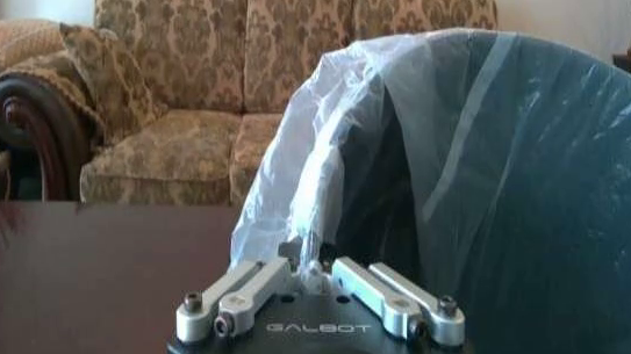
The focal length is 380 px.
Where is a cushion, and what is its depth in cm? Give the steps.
Location: (172, 163)
Edge pixels: (95, 157), (229, 157)
Size in pixels = 229 - 95 = 134 px
True size ≈ 48.5 cm
Depth = focal length * true size / size in pixels = 380 * 48.5 / 134 = 137.5 cm
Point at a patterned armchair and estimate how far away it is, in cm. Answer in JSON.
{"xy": [224, 47], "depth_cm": 189.7}
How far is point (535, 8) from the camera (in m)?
2.238
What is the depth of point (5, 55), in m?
1.622
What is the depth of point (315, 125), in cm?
25.0
